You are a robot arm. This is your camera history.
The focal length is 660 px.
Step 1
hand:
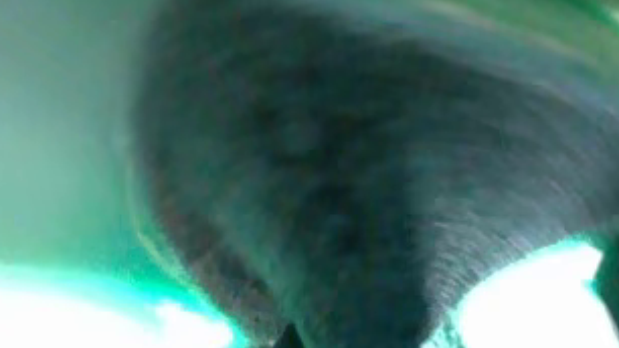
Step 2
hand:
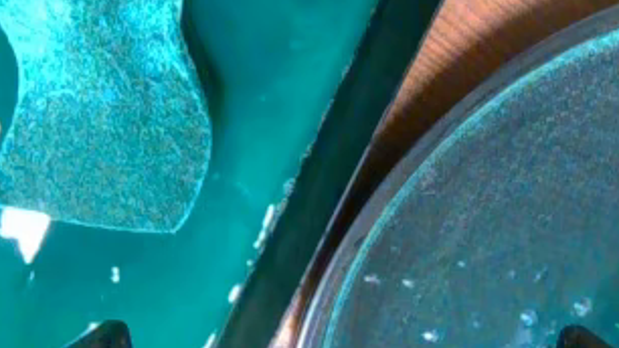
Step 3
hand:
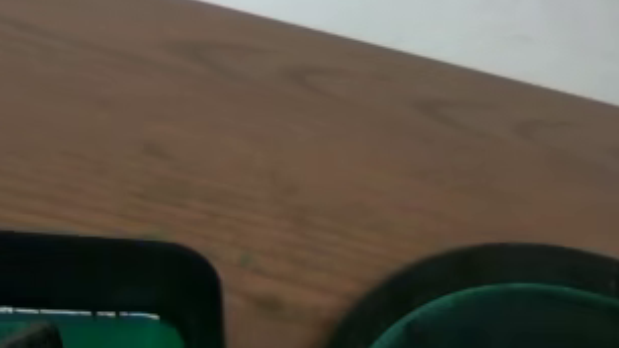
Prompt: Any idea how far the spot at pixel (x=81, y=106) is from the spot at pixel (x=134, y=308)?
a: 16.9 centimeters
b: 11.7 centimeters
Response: a

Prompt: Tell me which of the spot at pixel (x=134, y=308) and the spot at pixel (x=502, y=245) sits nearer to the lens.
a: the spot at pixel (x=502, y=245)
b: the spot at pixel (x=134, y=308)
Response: b

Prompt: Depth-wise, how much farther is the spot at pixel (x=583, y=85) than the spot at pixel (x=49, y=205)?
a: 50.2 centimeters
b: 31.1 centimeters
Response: b

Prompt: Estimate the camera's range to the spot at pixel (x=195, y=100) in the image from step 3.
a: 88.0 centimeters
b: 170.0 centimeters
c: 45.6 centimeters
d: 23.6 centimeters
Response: c

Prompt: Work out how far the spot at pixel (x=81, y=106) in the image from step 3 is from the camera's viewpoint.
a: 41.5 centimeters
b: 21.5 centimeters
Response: a

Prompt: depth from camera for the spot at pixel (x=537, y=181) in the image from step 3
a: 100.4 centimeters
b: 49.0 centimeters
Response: b

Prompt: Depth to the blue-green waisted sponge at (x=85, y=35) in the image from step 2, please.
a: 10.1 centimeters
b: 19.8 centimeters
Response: b

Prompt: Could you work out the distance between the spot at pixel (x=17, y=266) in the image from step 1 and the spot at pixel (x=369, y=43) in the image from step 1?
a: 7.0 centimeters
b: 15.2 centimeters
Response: a

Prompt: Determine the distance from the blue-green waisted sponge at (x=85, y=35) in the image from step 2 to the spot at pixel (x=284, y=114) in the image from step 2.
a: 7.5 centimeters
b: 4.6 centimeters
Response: a

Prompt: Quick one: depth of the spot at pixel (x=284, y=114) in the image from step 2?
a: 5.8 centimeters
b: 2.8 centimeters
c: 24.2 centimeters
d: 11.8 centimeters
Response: c

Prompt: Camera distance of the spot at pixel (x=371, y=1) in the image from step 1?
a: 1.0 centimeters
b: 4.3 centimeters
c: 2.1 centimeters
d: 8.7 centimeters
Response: d

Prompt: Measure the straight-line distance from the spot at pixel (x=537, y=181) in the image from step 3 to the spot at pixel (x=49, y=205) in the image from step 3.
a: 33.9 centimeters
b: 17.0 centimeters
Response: a

